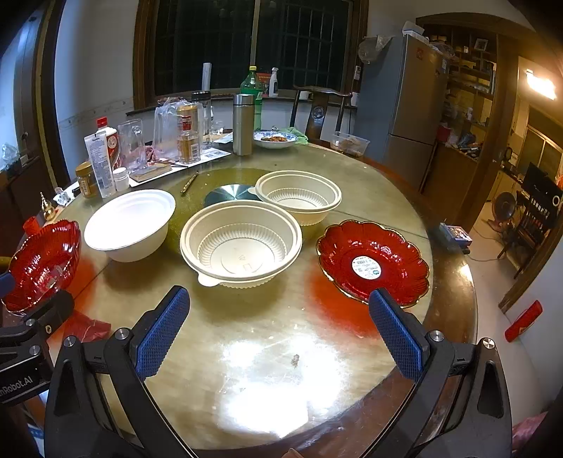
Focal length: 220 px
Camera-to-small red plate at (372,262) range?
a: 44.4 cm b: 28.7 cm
b: 28.7 cm
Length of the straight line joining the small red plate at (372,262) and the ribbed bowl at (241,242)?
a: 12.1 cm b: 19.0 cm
b: 19.0 cm
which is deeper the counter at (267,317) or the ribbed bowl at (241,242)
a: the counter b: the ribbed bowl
b: the ribbed bowl
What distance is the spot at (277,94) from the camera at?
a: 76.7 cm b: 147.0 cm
b: 147.0 cm
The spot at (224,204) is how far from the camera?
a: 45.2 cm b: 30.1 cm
b: 30.1 cm
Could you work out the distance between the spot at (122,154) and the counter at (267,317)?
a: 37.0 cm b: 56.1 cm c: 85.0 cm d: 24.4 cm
b: 56.1 cm
